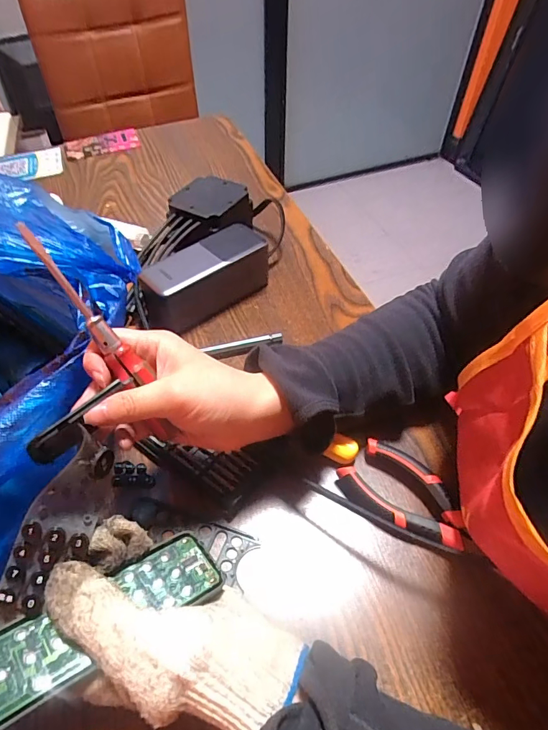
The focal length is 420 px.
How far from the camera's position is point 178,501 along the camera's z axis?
0.31 meters

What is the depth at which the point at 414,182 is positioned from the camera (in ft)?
6.57

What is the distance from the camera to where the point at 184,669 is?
0.581 ft

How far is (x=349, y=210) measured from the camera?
192.5 cm

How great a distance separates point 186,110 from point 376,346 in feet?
3.89

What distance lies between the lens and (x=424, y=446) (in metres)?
0.34

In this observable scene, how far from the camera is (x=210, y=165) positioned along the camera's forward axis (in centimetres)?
68.5

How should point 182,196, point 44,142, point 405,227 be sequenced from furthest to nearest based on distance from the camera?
point 405,227 → point 44,142 → point 182,196

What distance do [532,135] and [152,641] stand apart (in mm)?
2075

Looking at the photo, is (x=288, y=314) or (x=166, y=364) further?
(x=288, y=314)

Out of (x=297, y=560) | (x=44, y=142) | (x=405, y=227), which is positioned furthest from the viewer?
(x=405, y=227)

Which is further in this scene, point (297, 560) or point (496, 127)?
point (496, 127)

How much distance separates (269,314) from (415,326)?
0.538ft

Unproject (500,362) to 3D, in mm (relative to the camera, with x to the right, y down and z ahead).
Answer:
(119, 2, 241)

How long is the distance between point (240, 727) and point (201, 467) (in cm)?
17.0

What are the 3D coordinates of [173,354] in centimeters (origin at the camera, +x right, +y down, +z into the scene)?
(-6.3, -0.5, 26.1)

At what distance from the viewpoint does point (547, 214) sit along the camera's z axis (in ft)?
6.04

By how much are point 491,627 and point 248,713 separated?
0.17 m

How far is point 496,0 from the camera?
170.0 cm

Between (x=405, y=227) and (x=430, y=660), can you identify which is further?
(x=405, y=227)

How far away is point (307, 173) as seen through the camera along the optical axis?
1.96 meters

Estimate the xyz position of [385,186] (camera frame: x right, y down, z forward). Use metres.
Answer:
(0.458, -0.729, 2.016)

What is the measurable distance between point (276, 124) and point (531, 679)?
1.85m
